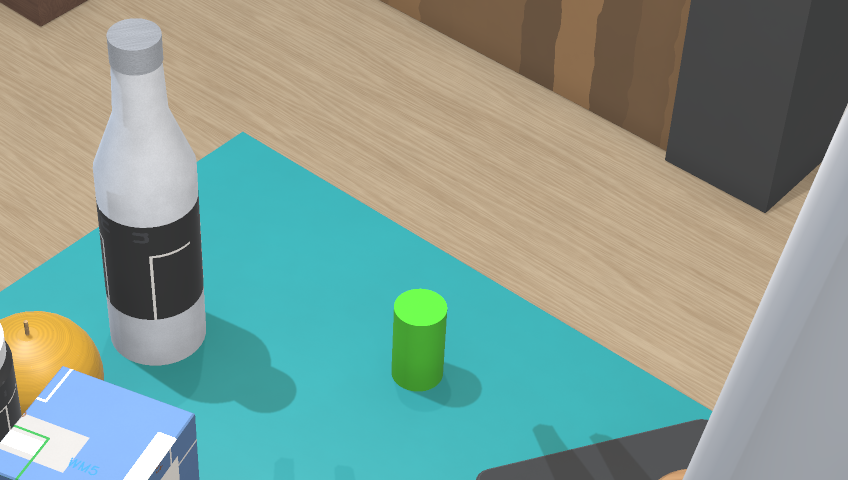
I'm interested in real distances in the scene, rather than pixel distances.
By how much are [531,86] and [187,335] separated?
1489mm

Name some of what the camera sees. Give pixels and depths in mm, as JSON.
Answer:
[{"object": "bottle", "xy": [148, 208], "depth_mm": 1065}]

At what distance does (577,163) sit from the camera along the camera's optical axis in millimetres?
2460

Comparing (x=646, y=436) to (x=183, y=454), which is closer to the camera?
(x=183, y=454)

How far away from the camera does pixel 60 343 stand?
1.06 m

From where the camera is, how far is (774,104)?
2.29 metres

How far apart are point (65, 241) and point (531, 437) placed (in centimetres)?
130.0

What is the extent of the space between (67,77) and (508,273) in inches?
27.59

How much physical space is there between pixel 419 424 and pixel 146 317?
17.8cm

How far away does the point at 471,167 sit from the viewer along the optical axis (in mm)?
2445

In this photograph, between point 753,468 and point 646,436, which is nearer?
point 753,468

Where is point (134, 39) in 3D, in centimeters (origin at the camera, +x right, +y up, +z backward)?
(-15.8, 11.0, -101.5)

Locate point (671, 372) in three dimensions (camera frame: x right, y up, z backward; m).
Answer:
(0.291, -0.156, -2.182)

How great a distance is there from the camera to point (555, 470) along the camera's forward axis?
1.09 m

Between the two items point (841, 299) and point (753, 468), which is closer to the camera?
point (841, 299)

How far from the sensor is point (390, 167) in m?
2.44

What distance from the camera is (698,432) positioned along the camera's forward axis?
3.663 ft

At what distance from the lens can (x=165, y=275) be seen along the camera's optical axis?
1103 millimetres
